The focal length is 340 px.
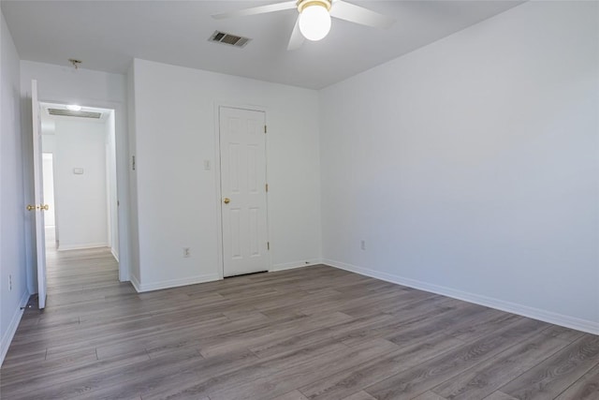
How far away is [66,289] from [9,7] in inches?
114

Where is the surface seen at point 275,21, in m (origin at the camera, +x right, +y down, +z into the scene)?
(-0.21, -1.56, 3.00)

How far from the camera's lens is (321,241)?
525 cm

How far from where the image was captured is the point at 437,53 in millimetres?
3500

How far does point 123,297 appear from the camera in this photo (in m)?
3.68

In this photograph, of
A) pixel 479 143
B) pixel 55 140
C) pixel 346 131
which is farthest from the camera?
pixel 55 140

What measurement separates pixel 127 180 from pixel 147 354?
8.61ft

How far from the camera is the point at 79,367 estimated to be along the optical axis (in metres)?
2.17

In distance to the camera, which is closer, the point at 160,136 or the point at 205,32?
the point at 205,32

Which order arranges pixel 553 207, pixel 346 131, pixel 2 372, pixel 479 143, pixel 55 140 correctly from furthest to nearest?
pixel 55 140 → pixel 346 131 → pixel 479 143 → pixel 553 207 → pixel 2 372

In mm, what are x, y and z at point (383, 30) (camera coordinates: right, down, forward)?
(784, -1586, 3229)

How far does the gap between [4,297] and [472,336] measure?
3.39 m

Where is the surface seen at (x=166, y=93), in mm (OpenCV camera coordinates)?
(-1551, -1241, 4012)

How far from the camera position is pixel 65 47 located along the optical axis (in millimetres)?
3471

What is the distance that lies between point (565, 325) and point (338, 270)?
2613mm

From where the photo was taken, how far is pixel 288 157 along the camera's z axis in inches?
196

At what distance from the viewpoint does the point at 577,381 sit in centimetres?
193

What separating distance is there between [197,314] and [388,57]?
3373 millimetres

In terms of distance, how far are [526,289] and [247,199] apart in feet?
10.6

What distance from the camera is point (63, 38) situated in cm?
328

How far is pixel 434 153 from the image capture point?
357 cm

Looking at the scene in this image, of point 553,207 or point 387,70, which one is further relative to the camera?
point 387,70

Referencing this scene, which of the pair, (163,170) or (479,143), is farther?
(163,170)
